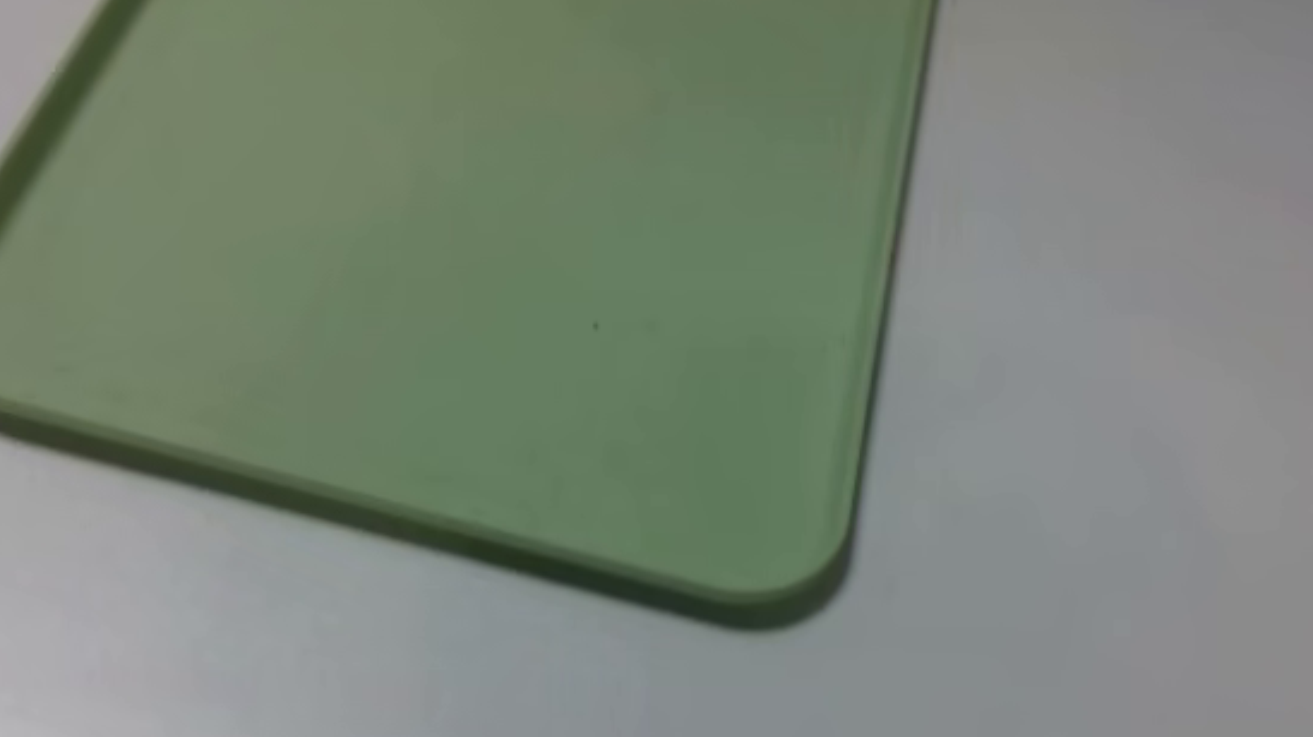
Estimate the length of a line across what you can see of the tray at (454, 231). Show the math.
Real size: about 26.1 cm
Opposite edges: (16, 136), (888, 278)
Size in the image = sqrt((888 - 16)^2 + (278 - 136)^2) = 883 px
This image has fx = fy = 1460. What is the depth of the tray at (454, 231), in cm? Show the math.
Depth = focal length * real size / size in the image = 1460 * 26.1 / 883 = 43.2 cm
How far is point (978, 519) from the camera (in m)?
0.413
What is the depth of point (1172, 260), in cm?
47.8
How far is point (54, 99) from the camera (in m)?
0.437
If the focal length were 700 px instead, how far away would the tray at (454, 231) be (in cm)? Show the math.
Depth = focal length * real size / size in the image = 700 * 26.1 / 883 = 20.7 cm
